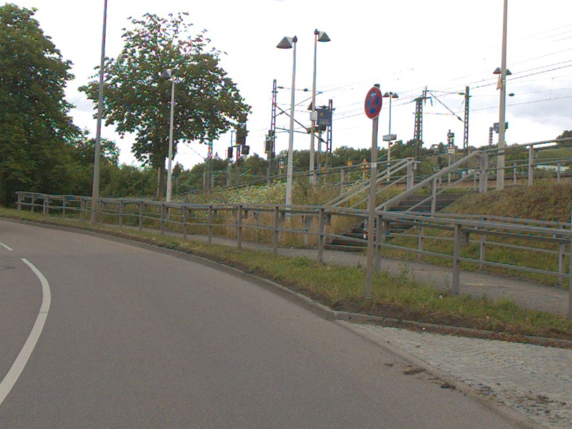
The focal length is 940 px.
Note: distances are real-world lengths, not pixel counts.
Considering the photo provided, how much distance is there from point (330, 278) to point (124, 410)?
8.21 meters

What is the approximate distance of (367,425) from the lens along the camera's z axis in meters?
6.62

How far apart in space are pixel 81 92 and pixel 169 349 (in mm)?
33933

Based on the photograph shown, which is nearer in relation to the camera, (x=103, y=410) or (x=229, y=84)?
(x=103, y=410)

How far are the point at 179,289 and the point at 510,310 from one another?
6.04 meters

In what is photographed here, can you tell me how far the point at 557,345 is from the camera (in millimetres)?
10246

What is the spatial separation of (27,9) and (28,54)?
4.30 meters

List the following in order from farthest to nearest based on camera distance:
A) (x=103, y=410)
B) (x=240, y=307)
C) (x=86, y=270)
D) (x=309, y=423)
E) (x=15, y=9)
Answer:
(x=15, y=9)
(x=86, y=270)
(x=240, y=307)
(x=103, y=410)
(x=309, y=423)

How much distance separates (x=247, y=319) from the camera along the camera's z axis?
12122 mm

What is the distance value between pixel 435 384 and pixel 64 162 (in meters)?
47.7

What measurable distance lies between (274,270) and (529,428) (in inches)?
398

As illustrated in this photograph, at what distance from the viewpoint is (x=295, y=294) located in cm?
1422

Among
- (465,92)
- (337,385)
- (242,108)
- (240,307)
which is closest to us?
(337,385)

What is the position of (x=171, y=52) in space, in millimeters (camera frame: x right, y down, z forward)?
(-5046, -6773, 40858)

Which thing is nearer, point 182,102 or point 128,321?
point 128,321

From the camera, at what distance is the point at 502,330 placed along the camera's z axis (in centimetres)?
1075

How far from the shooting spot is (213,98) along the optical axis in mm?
42117

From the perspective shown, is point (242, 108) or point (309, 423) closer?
point (309, 423)

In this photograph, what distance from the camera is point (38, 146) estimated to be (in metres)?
52.8

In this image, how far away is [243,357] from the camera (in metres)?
9.37

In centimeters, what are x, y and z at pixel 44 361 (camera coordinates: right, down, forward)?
(-229, 133, 882)

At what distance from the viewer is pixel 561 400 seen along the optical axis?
7.39 metres

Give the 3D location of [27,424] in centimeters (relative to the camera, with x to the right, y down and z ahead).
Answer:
(-180, 139, 649)
